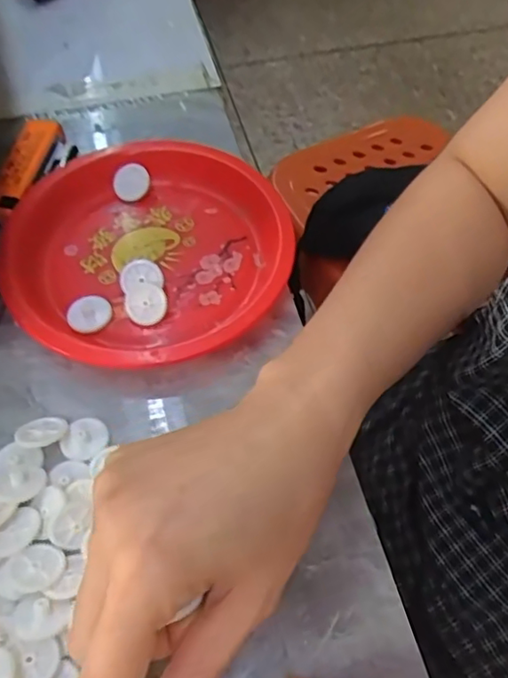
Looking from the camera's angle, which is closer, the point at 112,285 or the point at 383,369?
the point at 383,369

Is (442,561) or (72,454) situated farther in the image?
(442,561)

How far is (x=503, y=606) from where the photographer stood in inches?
11.84

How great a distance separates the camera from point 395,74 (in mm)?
1767

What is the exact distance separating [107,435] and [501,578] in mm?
228

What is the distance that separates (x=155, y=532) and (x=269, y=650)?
3.49 inches

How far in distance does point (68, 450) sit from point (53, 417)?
0.066 feet

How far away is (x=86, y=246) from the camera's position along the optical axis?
0.344m

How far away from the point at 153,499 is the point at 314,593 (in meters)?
0.093

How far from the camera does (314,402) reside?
21.9cm

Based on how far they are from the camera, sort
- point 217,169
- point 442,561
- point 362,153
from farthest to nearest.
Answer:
point 362,153 > point 217,169 > point 442,561

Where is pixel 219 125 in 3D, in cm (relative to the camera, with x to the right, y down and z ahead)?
(-2.2, -14.5, 40.7)

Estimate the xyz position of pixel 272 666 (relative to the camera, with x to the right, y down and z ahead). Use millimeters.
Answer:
(7, 130, 222)

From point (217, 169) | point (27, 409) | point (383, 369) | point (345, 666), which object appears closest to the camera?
point (345, 666)

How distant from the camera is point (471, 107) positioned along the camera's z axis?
1674 mm

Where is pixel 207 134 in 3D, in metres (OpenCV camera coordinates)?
(-0.030, -0.138, 0.403)

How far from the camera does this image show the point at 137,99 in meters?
0.414

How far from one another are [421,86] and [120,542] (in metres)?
1.839

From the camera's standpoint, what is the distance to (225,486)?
0.192 m

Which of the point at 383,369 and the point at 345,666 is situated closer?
the point at 345,666

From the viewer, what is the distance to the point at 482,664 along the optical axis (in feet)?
1.003

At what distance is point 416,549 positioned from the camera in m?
0.372

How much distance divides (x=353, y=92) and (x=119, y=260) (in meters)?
1.577
